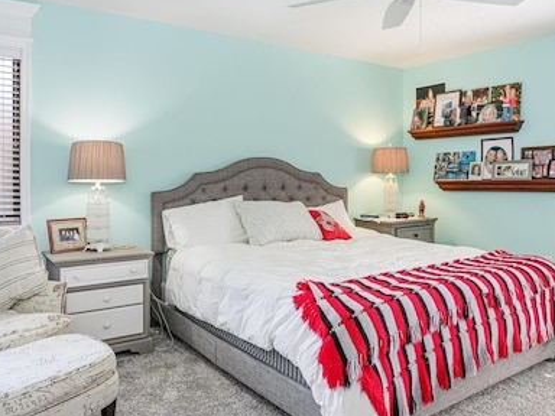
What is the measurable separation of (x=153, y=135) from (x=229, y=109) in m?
0.74

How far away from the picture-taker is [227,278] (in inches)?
107

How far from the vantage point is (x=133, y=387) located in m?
2.69

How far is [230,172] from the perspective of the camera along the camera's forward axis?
404 centimetres

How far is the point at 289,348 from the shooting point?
2.13 metres

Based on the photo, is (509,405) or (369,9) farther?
(369,9)

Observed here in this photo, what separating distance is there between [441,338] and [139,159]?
8.22ft

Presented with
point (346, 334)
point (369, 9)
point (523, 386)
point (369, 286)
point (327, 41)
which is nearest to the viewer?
point (346, 334)

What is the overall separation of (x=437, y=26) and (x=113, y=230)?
120 inches

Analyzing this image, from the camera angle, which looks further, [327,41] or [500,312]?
[327,41]

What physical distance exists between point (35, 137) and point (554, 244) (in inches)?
168

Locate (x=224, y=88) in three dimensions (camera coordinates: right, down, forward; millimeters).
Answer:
(-465, -1049, 4039)

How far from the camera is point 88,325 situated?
2976 mm

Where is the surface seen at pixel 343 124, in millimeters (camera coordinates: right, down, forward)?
(687, -879, 4894)

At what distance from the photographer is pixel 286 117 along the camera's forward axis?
4.46m

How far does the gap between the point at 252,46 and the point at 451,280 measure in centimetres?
274

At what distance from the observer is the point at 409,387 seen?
2.15m

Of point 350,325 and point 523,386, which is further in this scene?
point 523,386

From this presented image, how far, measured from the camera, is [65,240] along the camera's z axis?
126 inches

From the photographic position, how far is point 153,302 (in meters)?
3.63

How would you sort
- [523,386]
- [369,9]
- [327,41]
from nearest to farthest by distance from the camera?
[523,386] → [369,9] → [327,41]

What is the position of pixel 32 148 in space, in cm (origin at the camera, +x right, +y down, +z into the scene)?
(-171, -42, 320)

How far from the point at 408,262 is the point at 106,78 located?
253 centimetres
